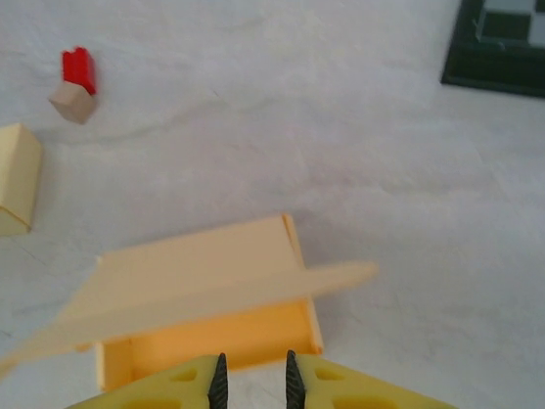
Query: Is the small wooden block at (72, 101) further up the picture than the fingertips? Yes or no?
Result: Yes.
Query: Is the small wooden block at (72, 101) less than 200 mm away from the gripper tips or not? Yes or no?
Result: No.
